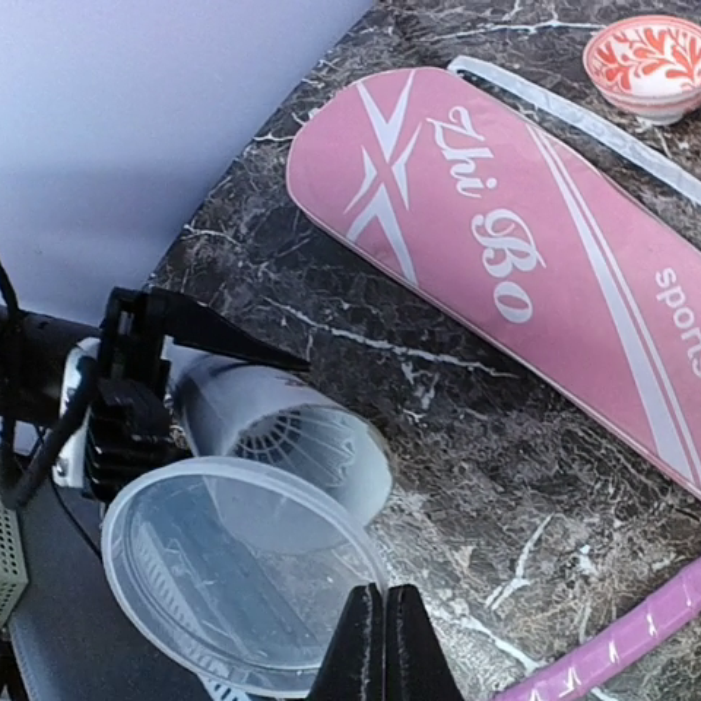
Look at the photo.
1. Please indicate whether the pink fabric racket cover @ (416,168) is to the right or left of the gripper jaws in the image. Format: JSON
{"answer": "right"}
2. Considering only down and up in the image, which one backs the gripper off from the pink fabric racket cover @ (416,168)? Format: JSON
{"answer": "down"}
